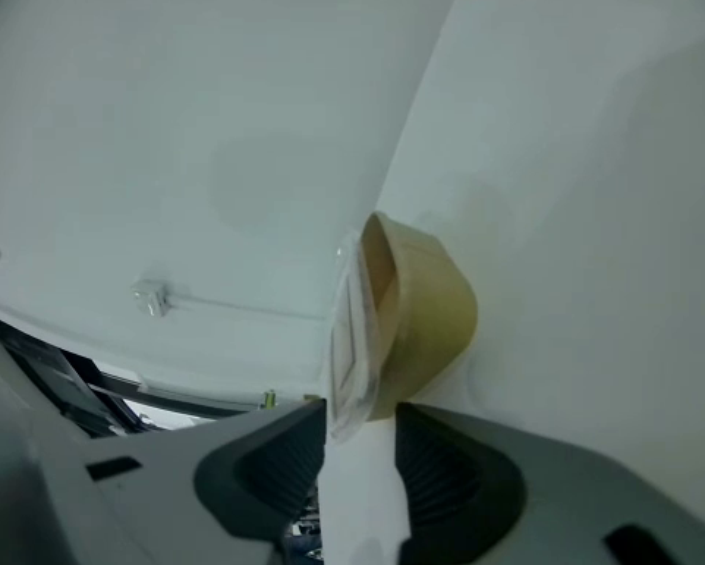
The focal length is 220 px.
Check whether the distance from the camera to the spot at [197, 207] exceeds 24 cm. Write 1 for yes and 0 for no.
Answer: 1
Check whether the distance from the camera to the spot at [523, 361] exceeds 3 cm. Write 1 for yes and 0 for no.
Answer: 1
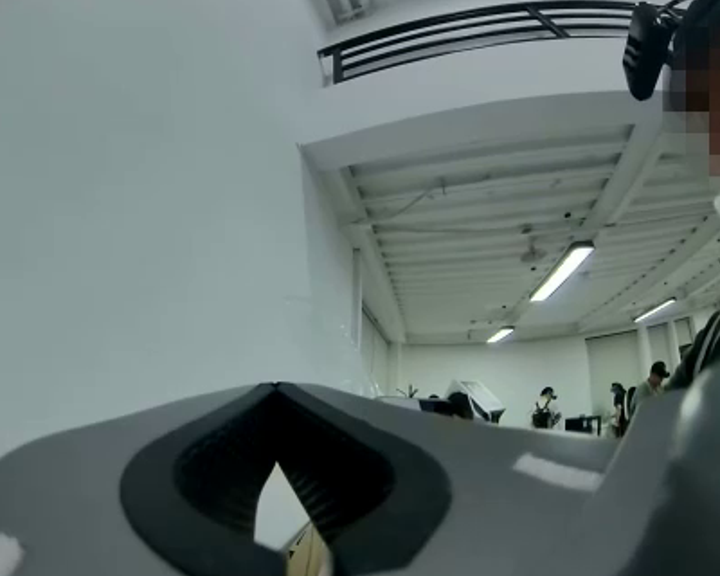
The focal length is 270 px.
Check whether the distance from the camera to the spot at [315, 126] exceeds 80 cm. Write 1 for yes and 0 for no.
Answer: 1
Check whether the distance from the camera to the spot at [58, 357] exceeds 10 cm. Write 1 for yes and 0 for no.
Answer: 1
